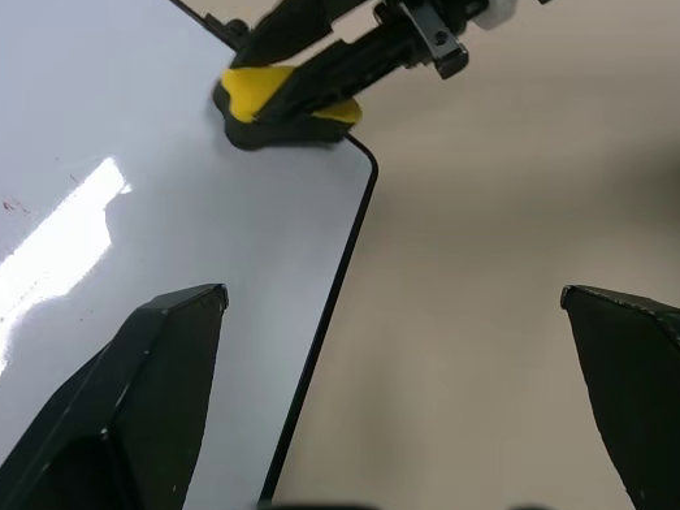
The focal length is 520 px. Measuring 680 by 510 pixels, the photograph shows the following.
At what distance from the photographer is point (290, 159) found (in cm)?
25.4

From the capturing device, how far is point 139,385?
0.065 meters

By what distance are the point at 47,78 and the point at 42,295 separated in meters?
0.090

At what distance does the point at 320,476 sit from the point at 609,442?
0.429 feet

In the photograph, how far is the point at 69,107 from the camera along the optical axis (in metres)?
0.198

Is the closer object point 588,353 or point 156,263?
point 588,353

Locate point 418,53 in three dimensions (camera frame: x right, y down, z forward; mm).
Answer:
(32, -81, 208)

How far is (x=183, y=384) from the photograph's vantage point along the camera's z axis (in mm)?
79

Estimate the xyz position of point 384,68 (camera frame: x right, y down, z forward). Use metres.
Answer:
(0.018, -0.077, 0.212)

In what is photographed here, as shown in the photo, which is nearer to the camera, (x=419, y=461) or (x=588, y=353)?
(x=588, y=353)

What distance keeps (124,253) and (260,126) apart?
81 millimetres

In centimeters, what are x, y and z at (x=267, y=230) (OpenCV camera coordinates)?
(-3.2, -1.0, 22.7)

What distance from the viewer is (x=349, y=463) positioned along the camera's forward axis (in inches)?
7.74

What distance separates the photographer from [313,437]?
7.94 inches

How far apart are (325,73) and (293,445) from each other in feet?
0.489

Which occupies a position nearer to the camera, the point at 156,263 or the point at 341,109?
the point at 156,263

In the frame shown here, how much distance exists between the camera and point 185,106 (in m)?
0.232

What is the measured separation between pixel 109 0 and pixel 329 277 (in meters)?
0.160

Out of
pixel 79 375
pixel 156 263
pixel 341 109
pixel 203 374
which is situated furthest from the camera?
pixel 341 109

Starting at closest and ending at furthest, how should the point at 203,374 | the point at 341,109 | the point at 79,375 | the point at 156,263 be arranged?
the point at 79,375 < the point at 203,374 < the point at 156,263 < the point at 341,109

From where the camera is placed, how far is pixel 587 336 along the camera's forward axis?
9.5 cm

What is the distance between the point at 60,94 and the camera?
0.652 ft

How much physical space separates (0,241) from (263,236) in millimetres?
95
